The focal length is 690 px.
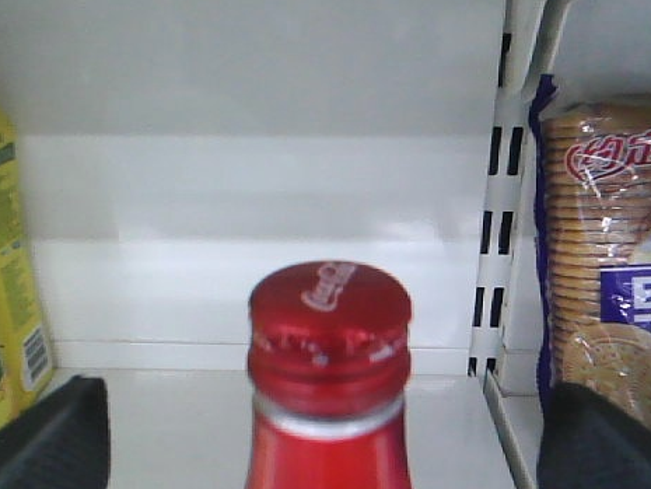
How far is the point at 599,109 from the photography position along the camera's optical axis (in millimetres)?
320

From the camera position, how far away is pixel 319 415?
0.356 ft

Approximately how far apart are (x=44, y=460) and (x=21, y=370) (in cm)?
32.0

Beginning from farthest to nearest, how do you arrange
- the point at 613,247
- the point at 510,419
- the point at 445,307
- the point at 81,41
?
the point at 445,307, the point at 510,419, the point at 81,41, the point at 613,247

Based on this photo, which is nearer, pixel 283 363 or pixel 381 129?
pixel 283 363

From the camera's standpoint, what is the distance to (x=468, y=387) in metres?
0.43

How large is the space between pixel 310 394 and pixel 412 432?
0.961 feet

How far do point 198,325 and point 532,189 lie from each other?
21.6 centimetres

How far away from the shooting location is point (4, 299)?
14.19 inches

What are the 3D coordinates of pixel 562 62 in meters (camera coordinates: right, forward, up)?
(0.122, 0.357, 0.093)

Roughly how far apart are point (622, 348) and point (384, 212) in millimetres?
147

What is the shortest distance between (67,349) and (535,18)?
33.1 cm

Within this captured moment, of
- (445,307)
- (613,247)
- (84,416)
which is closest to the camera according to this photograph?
(84,416)

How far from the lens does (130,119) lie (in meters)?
0.38

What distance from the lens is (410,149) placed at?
387 mm

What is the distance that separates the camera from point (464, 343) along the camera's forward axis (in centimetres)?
43.5

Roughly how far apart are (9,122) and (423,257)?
0.24 meters

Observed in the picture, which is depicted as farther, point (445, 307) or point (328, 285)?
point (445, 307)

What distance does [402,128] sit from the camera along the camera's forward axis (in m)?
0.38

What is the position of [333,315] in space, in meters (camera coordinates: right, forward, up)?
(0.001, 0.109, -0.011)

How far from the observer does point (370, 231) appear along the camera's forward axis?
1.333ft

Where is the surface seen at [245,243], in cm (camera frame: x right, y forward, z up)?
(-4.7, 41.0, 0.1)
